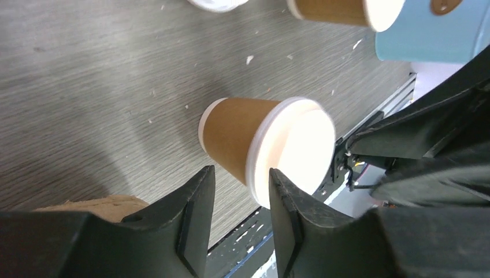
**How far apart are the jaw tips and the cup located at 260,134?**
2.9 cm

